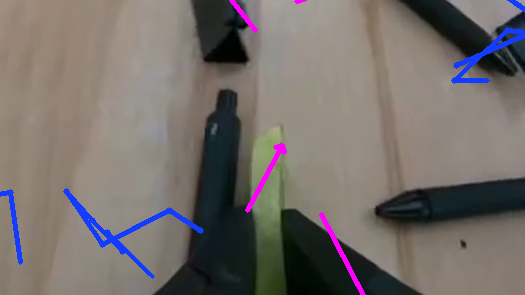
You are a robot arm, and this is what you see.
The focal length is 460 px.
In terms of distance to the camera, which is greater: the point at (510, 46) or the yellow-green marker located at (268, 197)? Ranking the point at (510, 46) and the yellow-green marker located at (268, 197) by depth, the farther comes out as the point at (510, 46).
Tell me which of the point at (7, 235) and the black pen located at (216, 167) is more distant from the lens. Of the two, the point at (7, 235) and the black pen located at (216, 167), the farther is the black pen located at (216, 167).
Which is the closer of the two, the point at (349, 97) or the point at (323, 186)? Out of the point at (349, 97) and the point at (323, 186), closest to the camera is the point at (323, 186).
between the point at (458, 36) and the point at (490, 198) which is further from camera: From the camera's viewpoint, the farther of the point at (458, 36) and the point at (490, 198) is the point at (458, 36).
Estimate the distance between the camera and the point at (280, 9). Measured from the camera, the point at (280, 9) is 16.6 cm away.
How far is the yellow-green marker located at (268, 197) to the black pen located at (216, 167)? The segment joining the yellow-green marker located at (268, 197) and the black pen located at (216, 167) has a length of 2.1 cm.
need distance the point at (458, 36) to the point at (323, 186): The point at (458, 36) and the point at (323, 186) are 9.2 cm apart.
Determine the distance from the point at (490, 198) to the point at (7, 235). The actual distance between the point at (490, 198) and the point at (7, 235) is close to 13.3 cm.
